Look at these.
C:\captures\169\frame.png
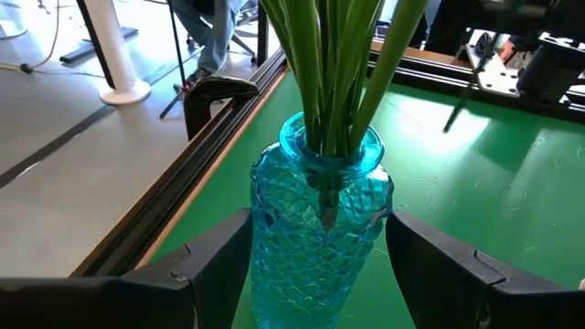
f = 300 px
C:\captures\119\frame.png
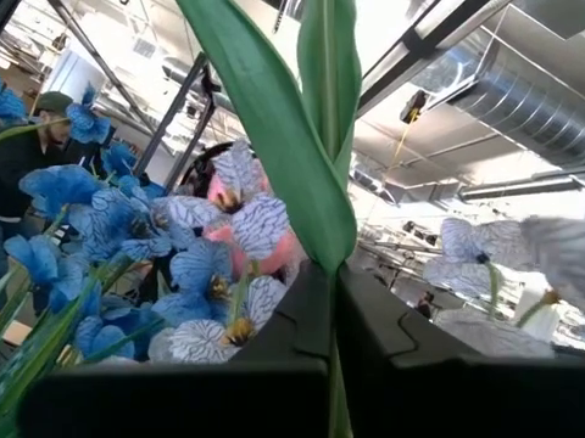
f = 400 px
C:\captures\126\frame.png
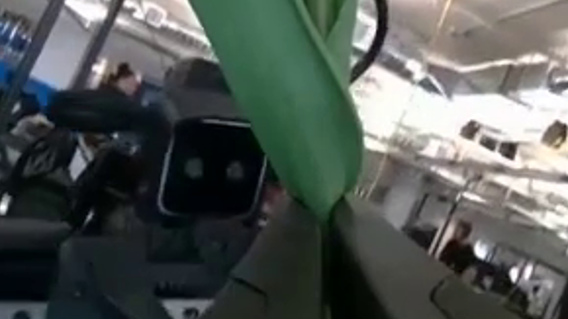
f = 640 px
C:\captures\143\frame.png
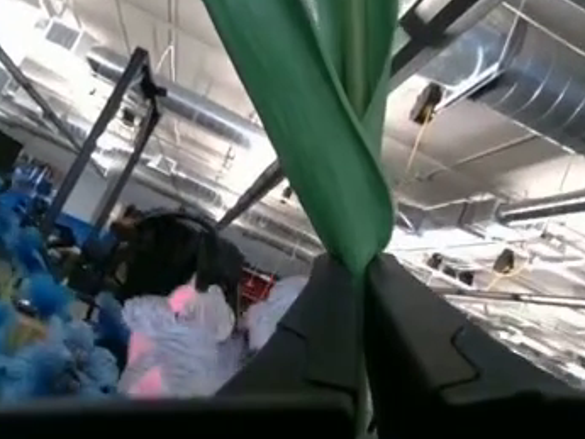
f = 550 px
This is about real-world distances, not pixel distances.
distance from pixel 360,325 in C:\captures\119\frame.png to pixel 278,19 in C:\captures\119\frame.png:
11.0 ft
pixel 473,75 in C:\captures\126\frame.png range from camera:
16.9 ft
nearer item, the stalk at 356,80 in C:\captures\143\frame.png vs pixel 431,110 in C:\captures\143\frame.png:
the stalk at 356,80 in C:\captures\143\frame.png
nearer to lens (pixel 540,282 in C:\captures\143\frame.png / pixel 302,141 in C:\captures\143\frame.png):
pixel 302,141 in C:\captures\143\frame.png
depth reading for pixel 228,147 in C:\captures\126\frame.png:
0.8 ft
